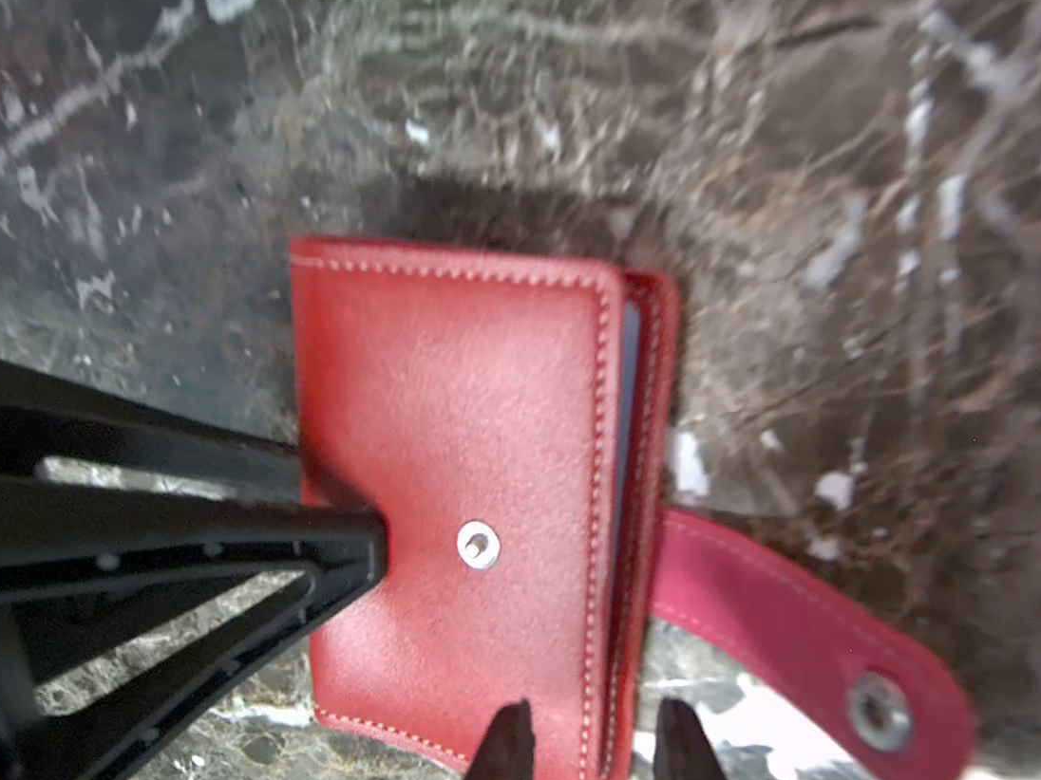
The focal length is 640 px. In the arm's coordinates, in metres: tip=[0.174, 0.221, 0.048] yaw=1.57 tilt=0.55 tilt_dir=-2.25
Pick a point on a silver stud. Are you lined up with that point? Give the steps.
Silver stud: at (876, 700)
Where the gripper would land: (657, 626)
Error right in the picture ~ 0.039 m
Error up in the picture ~ 0.005 m (measured in the arm's xy plane; from this camera angle, the point appears below the landing spot)
Picture right, in the arm's axes = (cos(yaw), sin(yaw)) = (cos(1.57), sin(1.57)) = (0.001, 1.000)
Picture up, in the arm's axes = (-sin(yaw), cos(yaw)) = (-1.000, 0.001)
Move = error right * picture right + error up * picture up = 0.039 * (0.001, 1.000) + 0.005 * (-1.000, 0.001) = (-0.005, 0.039) m
New position = tip + move = (0.174, 0.221) + (-0.005, 0.039) = (0.169, 0.260) m
Distance to move = sqrt((-0.005)**2 + 0.039**2) = 0.039 m
Lined up (within 0.02 m)? 0.039 >= 0.02, so no
